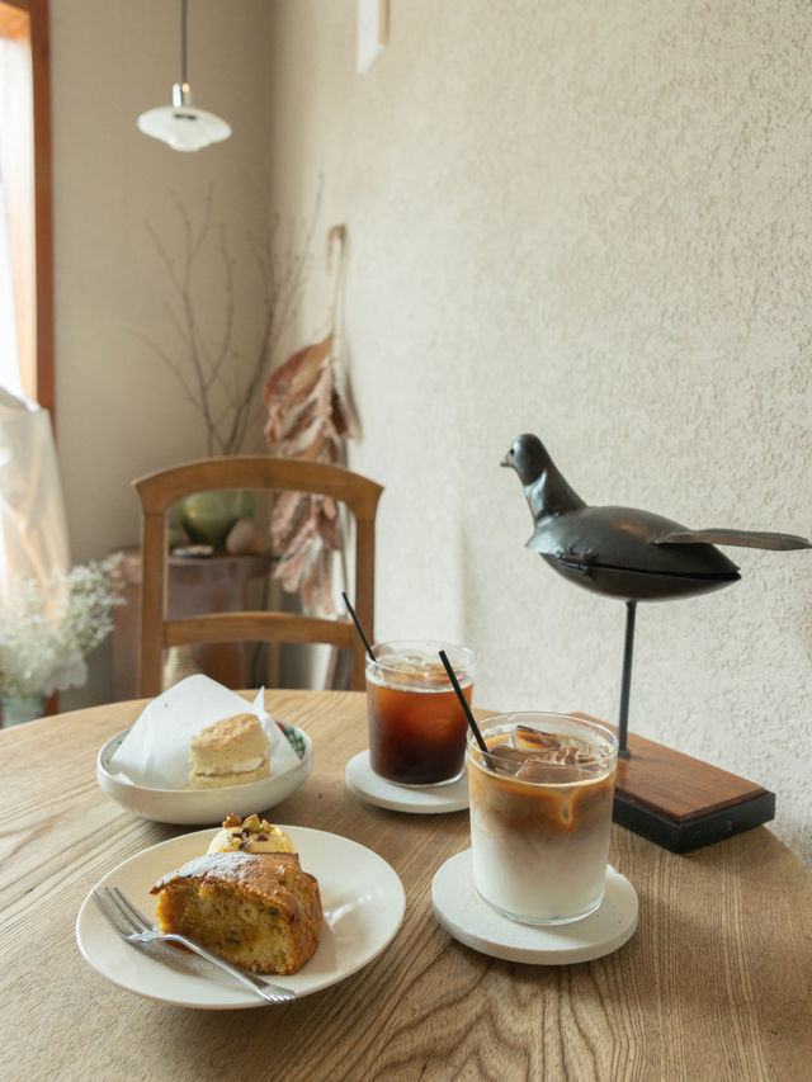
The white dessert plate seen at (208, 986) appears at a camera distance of 60.5 cm.
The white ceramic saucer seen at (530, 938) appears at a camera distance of 66.1 cm.
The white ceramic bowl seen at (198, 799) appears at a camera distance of 75.8 cm.
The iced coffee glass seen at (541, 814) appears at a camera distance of 66.5 cm.
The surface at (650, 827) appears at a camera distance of 79.1 cm.
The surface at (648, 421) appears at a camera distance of 107.5 cm.
